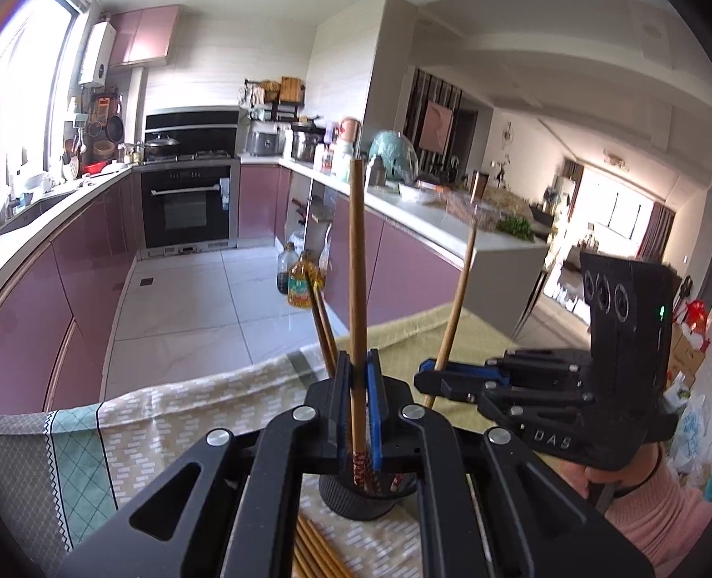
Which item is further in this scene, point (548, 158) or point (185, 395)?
point (548, 158)

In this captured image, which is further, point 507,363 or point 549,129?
point 549,129

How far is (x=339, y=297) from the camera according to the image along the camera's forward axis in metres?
1.53

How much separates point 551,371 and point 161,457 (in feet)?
1.21

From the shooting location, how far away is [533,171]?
456.3 centimetres

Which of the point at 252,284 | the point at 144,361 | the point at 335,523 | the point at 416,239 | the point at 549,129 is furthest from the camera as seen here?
the point at 549,129

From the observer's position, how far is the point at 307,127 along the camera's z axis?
1.77 meters

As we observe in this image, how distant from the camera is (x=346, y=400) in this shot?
3.49 inches

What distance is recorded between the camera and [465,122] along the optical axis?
3631 millimetres

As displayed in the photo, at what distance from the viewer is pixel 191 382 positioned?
29.2 cm

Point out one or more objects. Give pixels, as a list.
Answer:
- black mesh holder (358, 501)
- tilted chopstick (458, 302)
- upright wooden chopstick (356, 265)

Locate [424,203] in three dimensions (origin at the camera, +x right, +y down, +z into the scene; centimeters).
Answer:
(28.6, -35.6, 110.8)

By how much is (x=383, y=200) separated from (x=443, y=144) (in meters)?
3.19

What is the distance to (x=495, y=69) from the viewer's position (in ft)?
7.33

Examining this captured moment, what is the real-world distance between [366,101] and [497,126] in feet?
11.52

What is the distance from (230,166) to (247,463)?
91.12 inches

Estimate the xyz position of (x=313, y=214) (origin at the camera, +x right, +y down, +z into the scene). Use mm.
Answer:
(-271, -476, 1723)

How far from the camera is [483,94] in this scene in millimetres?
3288
